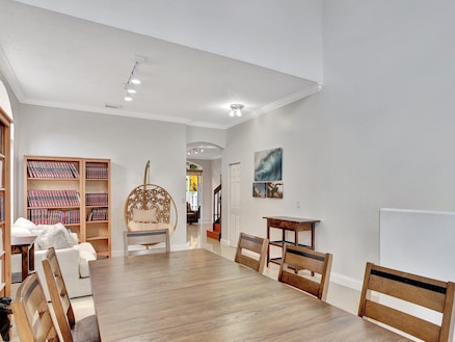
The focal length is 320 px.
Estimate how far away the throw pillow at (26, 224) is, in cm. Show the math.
Opposite edges: (13, 223), (36, 227)
Real span ~ 31.4 cm
Span in pixels = sqrt((36 - 13)**2 + (227 - 223)**2) = 23 px
Distance from the camera = focal length * real span / span in pixels = 320 * 31.4 / 23 = 436.9 cm
